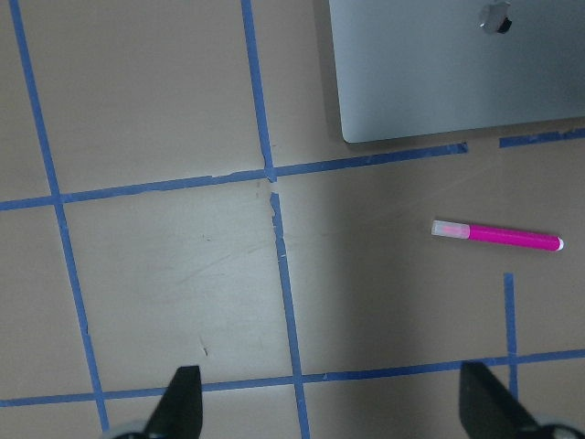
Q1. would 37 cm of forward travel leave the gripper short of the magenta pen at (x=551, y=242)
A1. No.

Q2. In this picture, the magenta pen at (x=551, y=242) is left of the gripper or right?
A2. Right.

